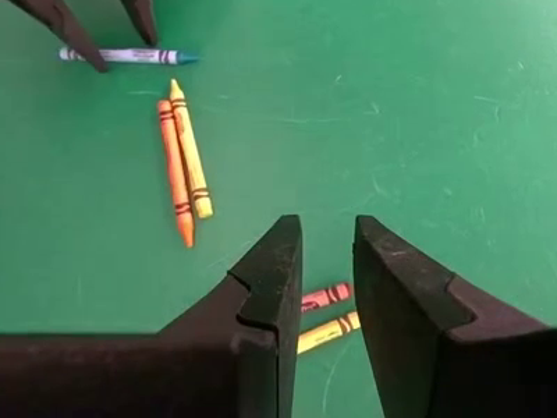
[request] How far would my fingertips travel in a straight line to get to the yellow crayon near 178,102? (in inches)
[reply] That's about 7.9 in.
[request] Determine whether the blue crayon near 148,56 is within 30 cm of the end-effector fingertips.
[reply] yes
